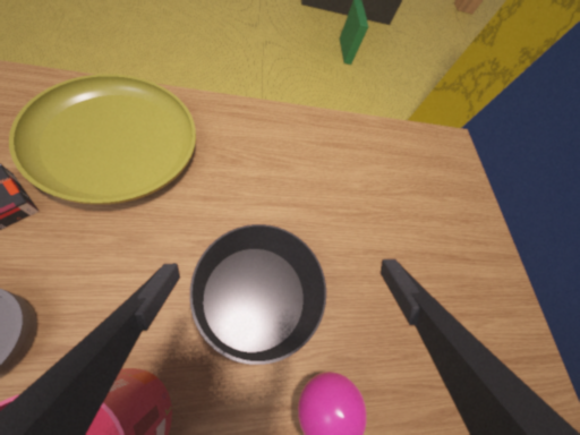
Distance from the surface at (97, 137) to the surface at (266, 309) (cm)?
About 27.2 centimetres.

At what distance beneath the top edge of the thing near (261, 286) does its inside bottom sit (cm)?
About 5.3 centimetres.

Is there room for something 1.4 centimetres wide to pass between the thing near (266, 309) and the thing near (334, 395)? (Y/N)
Y.

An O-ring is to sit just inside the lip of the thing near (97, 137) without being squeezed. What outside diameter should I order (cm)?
About 17.1 centimetres.

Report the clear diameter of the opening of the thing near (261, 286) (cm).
About 11.2 centimetres.

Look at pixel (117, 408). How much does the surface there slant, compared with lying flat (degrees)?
About 89°.

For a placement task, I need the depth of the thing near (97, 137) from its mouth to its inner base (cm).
About 1.6 centimetres.

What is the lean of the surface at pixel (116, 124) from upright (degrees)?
About 90°.

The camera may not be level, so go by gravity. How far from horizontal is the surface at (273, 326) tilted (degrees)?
About 0°.

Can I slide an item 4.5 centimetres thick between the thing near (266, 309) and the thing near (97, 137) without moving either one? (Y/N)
Y.

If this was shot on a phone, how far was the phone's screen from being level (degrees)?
About 28°.

